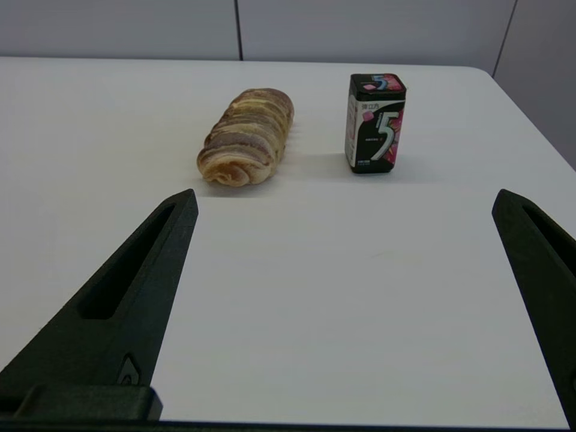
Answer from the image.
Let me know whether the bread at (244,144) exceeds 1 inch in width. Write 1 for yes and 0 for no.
1
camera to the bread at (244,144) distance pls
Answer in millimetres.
320
